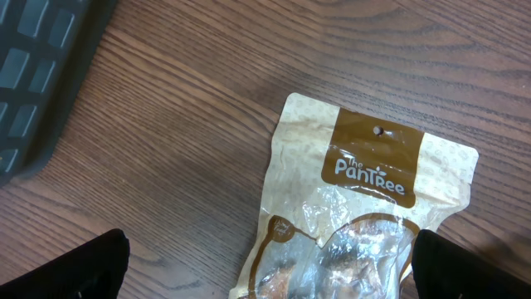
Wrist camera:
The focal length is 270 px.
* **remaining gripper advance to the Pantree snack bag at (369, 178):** 3.8 inches
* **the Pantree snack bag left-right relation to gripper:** right
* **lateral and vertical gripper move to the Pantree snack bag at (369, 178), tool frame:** 3.0 inches right, then 1.3 inches down
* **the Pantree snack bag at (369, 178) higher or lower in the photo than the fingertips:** higher
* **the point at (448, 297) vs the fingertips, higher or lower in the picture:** lower
